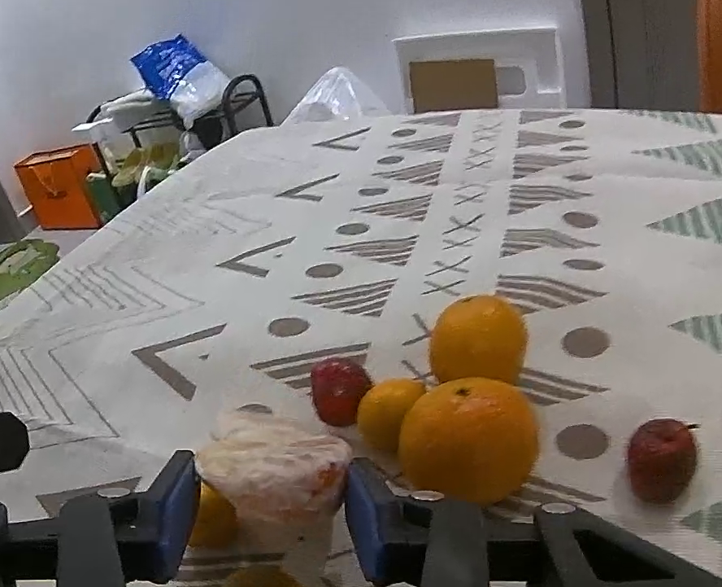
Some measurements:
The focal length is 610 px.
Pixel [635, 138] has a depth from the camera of 37 cm.
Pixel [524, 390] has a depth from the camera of 22 cm.
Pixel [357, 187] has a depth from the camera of 39 cm.
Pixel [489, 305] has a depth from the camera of 21 cm.
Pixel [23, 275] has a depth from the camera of 216 cm.
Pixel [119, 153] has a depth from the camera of 203 cm.
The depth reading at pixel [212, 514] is 18 cm.
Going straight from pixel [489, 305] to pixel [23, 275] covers 239 cm.
